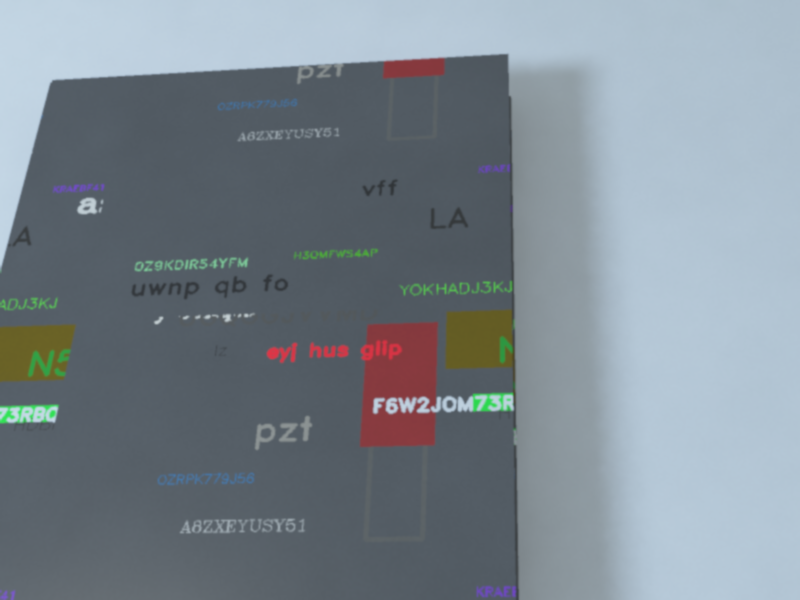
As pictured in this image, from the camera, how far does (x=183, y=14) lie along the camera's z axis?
1.382ft

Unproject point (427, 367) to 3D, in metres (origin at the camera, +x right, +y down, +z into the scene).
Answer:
(0.007, 0.016, 0.310)

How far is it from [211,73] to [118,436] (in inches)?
4.80

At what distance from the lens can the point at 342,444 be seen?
0.30 meters

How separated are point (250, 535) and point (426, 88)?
0.466 feet

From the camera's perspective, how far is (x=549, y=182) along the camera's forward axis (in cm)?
36.3

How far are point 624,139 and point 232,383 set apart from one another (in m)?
0.14

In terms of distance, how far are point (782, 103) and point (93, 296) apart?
20.3cm

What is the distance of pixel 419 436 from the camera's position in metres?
0.30

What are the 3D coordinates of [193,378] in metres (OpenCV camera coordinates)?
(-0.051, 0.020, 0.317)

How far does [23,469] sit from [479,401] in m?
0.11

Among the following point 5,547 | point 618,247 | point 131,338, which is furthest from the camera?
point 618,247

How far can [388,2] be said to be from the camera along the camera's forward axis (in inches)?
16.26

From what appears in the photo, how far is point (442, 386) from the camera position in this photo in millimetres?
307

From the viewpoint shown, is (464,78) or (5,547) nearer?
(5,547)

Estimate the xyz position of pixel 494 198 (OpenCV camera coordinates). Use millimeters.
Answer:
(25, -27, 338)

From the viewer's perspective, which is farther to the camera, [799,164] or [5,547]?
[799,164]

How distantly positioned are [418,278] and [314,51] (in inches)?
4.41

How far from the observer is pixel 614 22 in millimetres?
396

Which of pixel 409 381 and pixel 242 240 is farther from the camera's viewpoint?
pixel 242 240

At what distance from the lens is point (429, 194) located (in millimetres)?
341

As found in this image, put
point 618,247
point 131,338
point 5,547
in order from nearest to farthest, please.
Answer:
point 5,547 → point 131,338 → point 618,247

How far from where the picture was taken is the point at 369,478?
295mm
